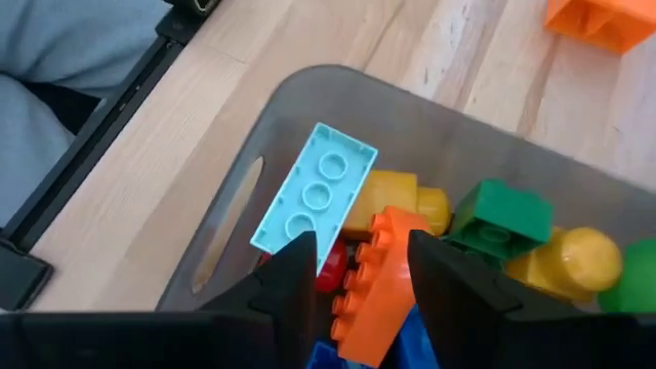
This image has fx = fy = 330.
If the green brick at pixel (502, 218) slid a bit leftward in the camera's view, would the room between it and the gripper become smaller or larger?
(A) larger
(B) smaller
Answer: (B)
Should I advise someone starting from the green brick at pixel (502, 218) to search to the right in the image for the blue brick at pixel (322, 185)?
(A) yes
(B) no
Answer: (B)
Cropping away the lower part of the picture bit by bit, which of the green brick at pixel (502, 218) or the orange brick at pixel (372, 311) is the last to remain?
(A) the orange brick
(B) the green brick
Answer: (B)
